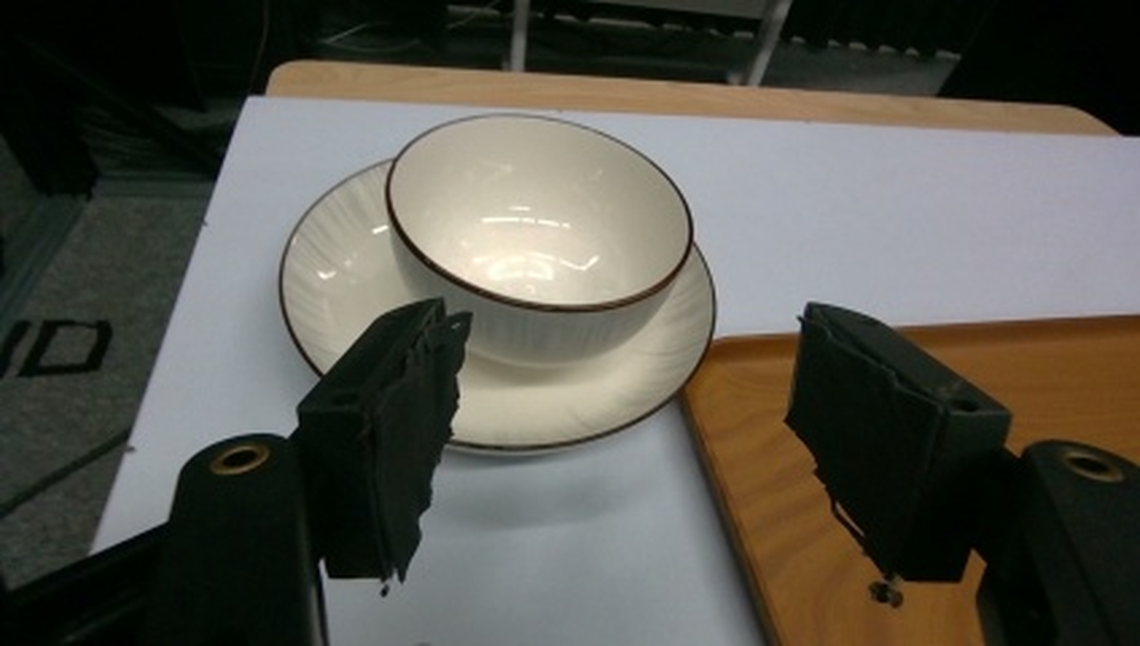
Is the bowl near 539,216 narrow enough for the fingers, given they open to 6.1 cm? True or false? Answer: False.
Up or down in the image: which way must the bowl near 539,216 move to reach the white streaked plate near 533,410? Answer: Down.
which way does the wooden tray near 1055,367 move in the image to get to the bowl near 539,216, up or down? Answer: Up.
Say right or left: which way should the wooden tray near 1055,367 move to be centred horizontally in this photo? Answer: Left.
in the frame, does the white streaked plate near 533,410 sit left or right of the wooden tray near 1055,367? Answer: Left.
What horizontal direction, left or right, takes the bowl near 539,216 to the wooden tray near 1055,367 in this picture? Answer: Right.
